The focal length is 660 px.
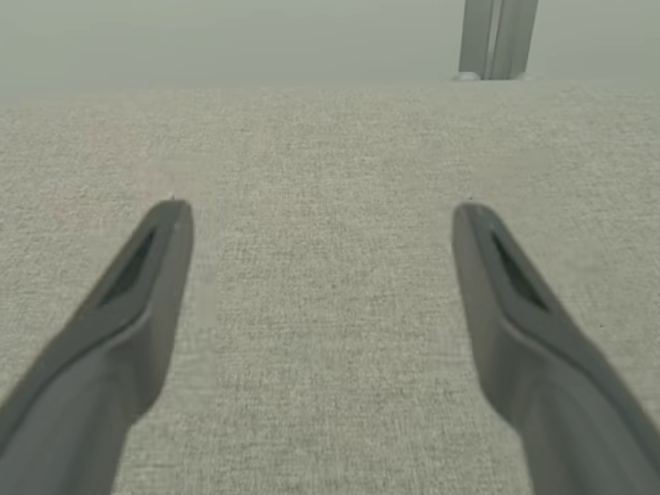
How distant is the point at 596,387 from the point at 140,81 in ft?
2.42

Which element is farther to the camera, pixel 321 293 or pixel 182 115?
pixel 182 115

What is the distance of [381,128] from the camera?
0.37 metres

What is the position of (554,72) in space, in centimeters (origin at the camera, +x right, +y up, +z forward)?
(25.9, 20.3, 74.0)

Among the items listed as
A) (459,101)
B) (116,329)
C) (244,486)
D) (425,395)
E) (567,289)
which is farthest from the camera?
(459,101)

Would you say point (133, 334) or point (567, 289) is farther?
point (567, 289)

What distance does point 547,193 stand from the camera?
314 mm

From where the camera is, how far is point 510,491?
202mm

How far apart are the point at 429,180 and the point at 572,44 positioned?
49.4cm

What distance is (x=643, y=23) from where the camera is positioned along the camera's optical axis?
2.309 ft

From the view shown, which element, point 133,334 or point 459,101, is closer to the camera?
point 133,334

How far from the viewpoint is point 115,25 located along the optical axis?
0.70m

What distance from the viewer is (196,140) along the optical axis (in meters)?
0.36

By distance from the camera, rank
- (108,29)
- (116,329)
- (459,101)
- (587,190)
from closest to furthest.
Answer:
(116,329), (587,190), (459,101), (108,29)

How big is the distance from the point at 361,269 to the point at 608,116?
0.680 feet

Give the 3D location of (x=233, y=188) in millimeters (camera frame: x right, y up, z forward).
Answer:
(-48, 30, 322)

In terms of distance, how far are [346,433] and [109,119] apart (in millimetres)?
270

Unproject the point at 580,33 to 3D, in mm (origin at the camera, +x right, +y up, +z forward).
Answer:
(280, 239, 711)

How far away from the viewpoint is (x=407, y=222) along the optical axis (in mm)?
298

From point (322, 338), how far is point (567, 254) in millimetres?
113

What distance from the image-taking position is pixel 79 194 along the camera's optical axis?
1.062 ft

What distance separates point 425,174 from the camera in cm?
32.9

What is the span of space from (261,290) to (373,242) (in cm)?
5.5
